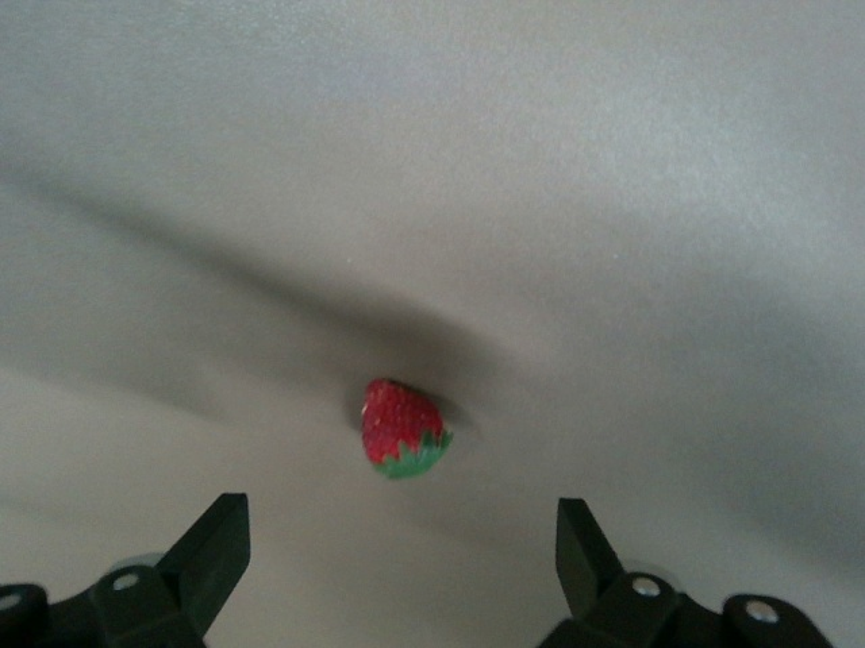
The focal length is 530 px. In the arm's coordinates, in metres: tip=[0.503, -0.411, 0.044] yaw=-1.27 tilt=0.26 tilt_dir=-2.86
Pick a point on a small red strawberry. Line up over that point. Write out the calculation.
Small red strawberry: pixel (407, 438)
Where the gripper would land: (407, 480)
Error right in the image ≈ 0.001 m
Error up in the image ≈ 0.016 m
Image right, in the arm's axes = (cos(yaw), sin(yaw)) = (cos(-1.27), sin(-1.27)) = (0.296, -0.955)
Image up, in the arm's axes = (-sin(yaw), cos(yaw)) = (0.955, 0.296)
Move = error right · image right + error up · image up = 0.001 · (0.296, -0.955) + 0.016 · (0.955, 0.296) = (0.016, 0.004) m
Goal = tip + move = (0.503, -0.411) + (0.016, 0.004) = (0.519, -0.407) m
Length of the move = √(0.016² + 0.004²) = 0.016 m
Lined up before moving (within 0.02 m)? 0.016 < 0.02, so yes
